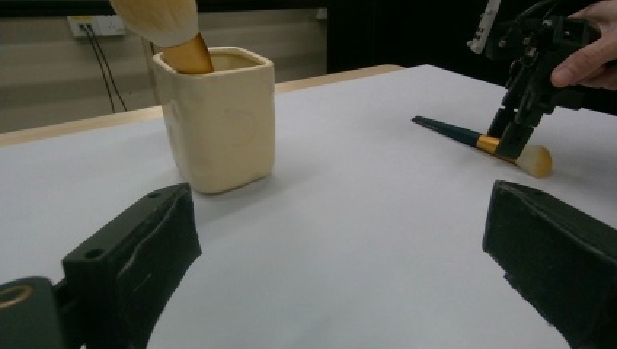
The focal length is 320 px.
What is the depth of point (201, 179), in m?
0.266
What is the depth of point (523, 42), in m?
0.298
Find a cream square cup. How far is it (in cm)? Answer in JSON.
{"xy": [217, 103], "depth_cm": 23.5}
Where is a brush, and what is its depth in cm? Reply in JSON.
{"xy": [534, 162], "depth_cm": 32.9}
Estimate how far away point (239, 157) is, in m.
0.271
